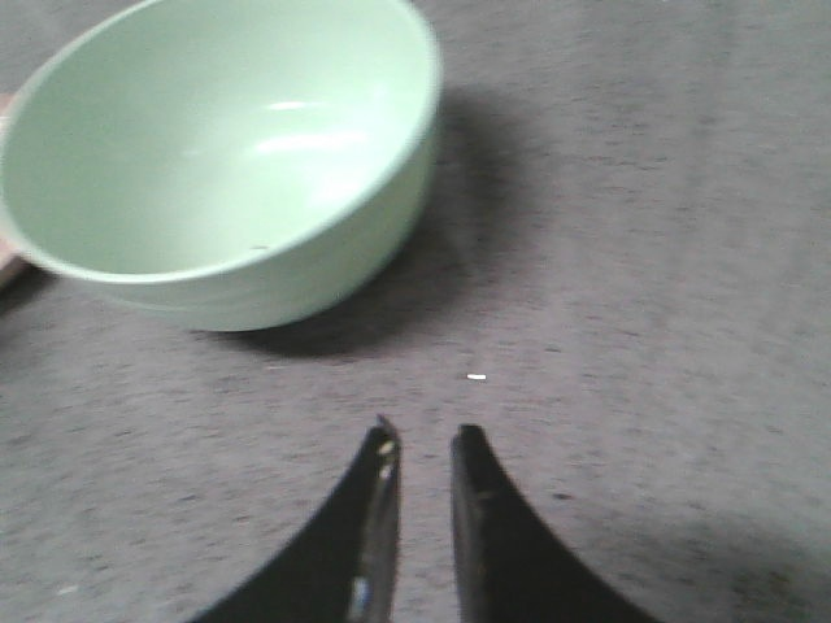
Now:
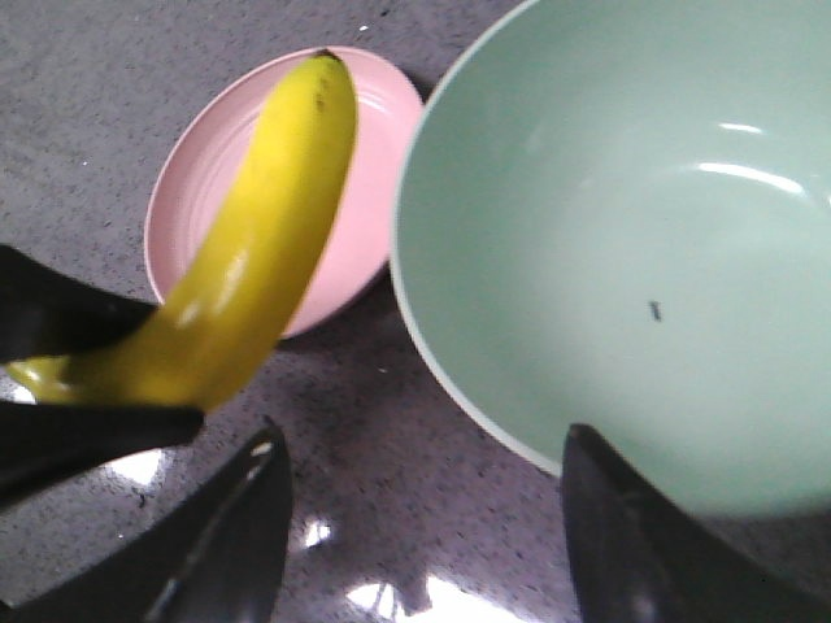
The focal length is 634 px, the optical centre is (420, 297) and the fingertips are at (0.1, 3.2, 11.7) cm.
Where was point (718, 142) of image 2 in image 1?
[280, 118]
